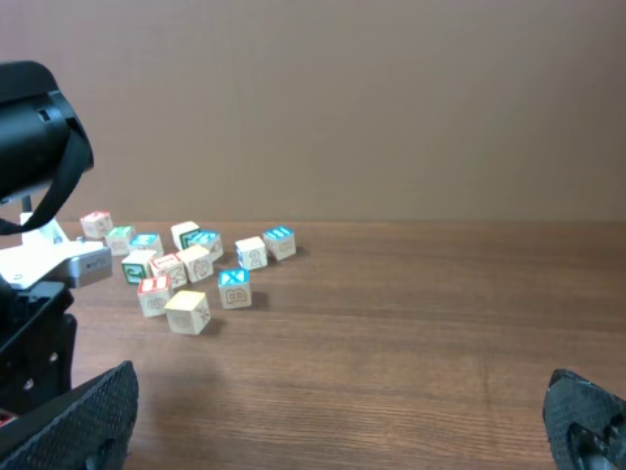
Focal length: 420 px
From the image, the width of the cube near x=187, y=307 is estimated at 0.039 m.
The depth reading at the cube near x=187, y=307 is 0.400 m.
